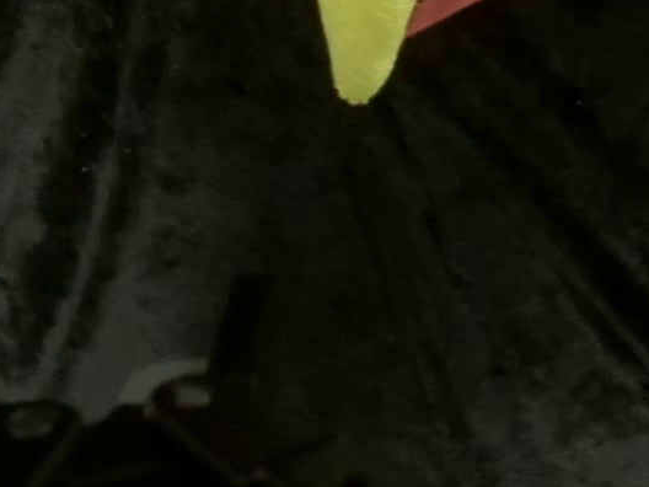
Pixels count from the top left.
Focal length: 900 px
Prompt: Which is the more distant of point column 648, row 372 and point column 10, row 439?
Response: point column 648, row 372

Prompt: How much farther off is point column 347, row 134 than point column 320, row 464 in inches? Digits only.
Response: 6.0

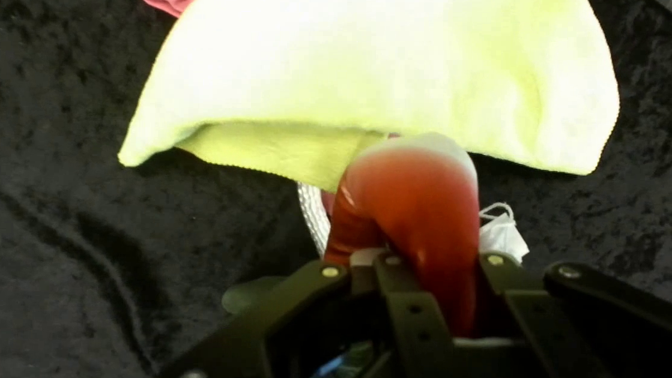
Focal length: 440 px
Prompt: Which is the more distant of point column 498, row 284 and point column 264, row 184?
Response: point column 264, row 184

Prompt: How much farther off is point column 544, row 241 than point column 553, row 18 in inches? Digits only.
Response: 2.7

